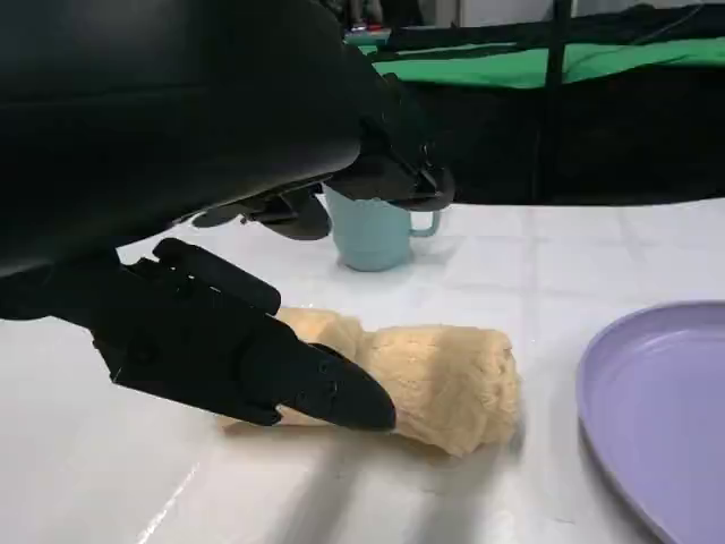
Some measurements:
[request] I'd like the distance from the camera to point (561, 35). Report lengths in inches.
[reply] In this image, the depth of point (561, 35) is roughly 25.2in.
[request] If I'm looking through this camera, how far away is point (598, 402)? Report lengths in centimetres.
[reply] In camera coordinates, point (598, 402) has a depth of 23.5cm.
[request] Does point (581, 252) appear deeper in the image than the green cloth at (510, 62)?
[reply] No
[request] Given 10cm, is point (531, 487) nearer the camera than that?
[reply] No
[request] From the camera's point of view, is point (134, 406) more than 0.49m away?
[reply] No
